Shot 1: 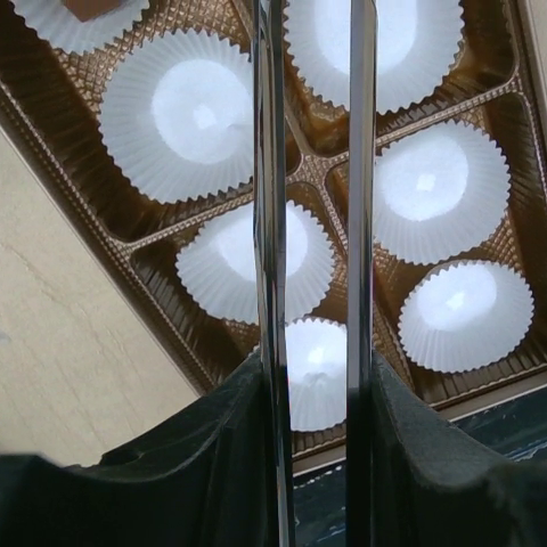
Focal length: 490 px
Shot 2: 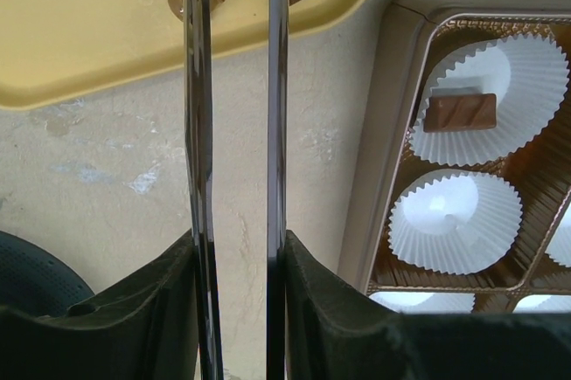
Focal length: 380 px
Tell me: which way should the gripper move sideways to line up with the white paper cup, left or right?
right
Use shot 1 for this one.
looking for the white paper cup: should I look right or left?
left
